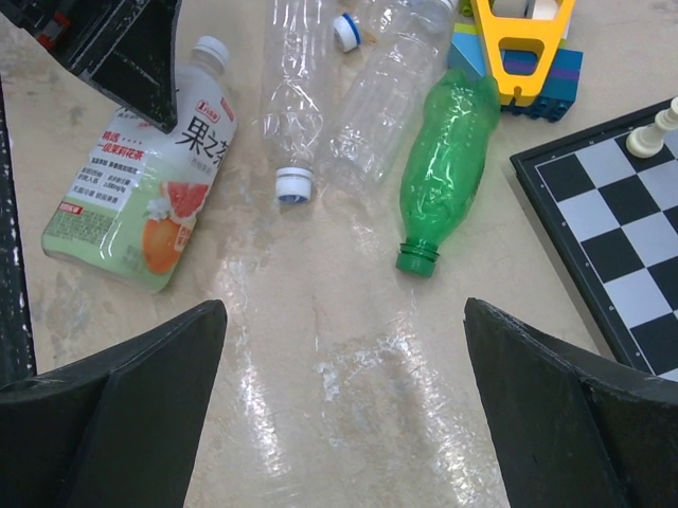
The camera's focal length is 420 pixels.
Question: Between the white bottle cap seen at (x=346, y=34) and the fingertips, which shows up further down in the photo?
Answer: The fingertips are further down in the photo.

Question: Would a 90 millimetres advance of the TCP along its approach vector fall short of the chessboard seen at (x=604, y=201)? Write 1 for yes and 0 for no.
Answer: 1

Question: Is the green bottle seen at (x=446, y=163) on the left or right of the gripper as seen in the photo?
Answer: Measured against the claw, the green bottle seen at (x=446, y=163) lies right.

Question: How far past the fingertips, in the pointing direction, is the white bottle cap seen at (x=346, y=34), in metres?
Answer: Counting only the direction the gripper points, the white bottle cap seen at (x=346, y=34) is ahead of the jaw tips by 0.331 metres.

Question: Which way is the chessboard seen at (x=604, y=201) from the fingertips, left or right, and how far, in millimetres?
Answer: In the left-right direction, the chessboard seen at (x=604, y=201) is displaced from the claw by 204 millimetres to the right.

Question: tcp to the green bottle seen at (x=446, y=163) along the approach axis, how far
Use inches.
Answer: Ignoring sideways offset, the green bottle seen at (x=446, y=163) is ahead of the fingertips along the gripper's pointing direction by 6.7 inches.

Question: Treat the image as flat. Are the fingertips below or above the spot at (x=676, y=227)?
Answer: The fingertips appear below the spot at (x=676, y=227) in the image.

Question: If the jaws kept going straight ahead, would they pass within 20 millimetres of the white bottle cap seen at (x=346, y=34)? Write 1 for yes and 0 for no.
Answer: 0

